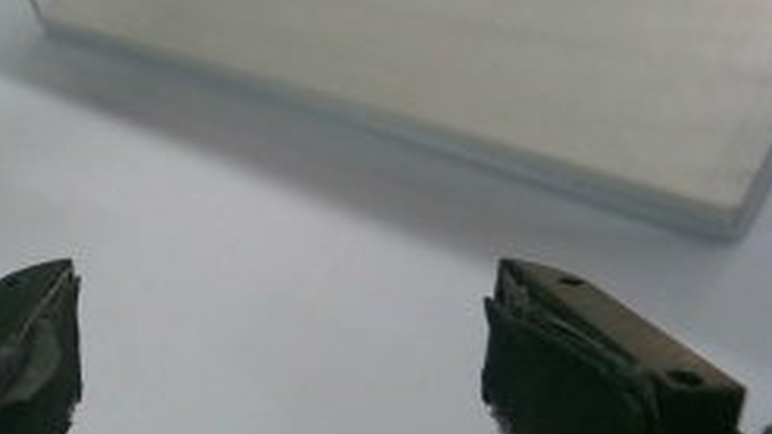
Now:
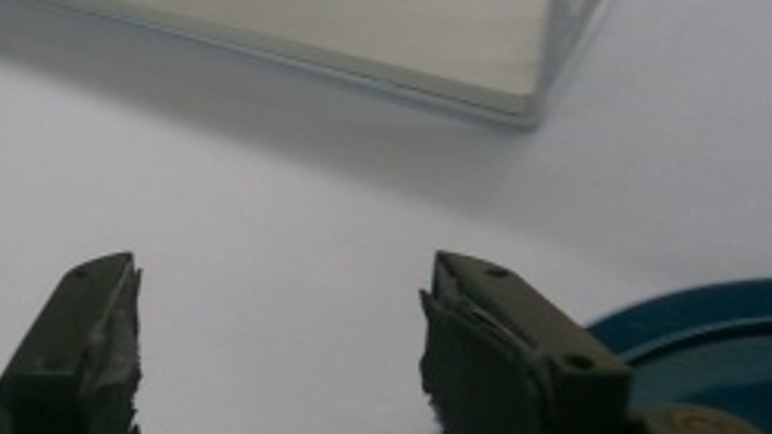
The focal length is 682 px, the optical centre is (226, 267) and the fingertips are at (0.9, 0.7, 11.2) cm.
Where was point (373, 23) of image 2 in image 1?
[550, 118]
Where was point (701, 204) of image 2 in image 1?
out of view
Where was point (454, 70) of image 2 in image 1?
[646, 174]
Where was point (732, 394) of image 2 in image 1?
out of view
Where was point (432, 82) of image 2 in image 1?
[621, 185]
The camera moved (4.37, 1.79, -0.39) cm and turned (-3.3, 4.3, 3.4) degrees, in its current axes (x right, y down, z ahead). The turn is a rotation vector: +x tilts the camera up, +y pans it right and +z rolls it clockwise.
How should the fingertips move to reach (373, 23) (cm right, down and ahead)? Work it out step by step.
In image 1: (550, 118)
Lens distortion: small
Corrected for the turn = (550, 118) rotated by (3.3, -4.3, -3.4) degrees = (483, 64)
Disparity in x = 483 - 373 = 110 px
Pixels from centre = 483 - 226 = 257 px
Depth = (focal length × move right - pixels from centre × move ahead) / disparity = (682 × 4.37 - 257 × (-0.39)) / 110 = (2980.34 - (-100.23)) / 110 = 3080.57 / 110 = 28.0 cm
Right of the camera = (x - centre x) × depth / focal length = (373 - 226) × 28.0 / 682 = 6.0 cm
Down from the camera = (y - centre y) × depth / focal length = (23 - 267) × 28.0 / 682 = -10.0 cm
From the fingertips = (right, down, depth) - fingertips = (6.0, -10.0, 28.0) - (0.9, 0.7, 11.2) = (5.1, -10.7, 16.8) cm
Would the fingertips close on that exact spot? no
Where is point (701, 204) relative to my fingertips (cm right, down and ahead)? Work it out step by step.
In image 1: out of view, so can't triangulate
Depth ≈ 21.6 cm
Right of the camera ≈ 15.2 cm
Down from the camera ≈ -2.0 cm
From the fingertips = (right, down, depth) - fingertips = (15.2, -2.0, 21.6) - (0.9, 0.7, 11.2) = (14.3, -2.7, 10.4) cm
Would the fingertips close on that exact spot? no
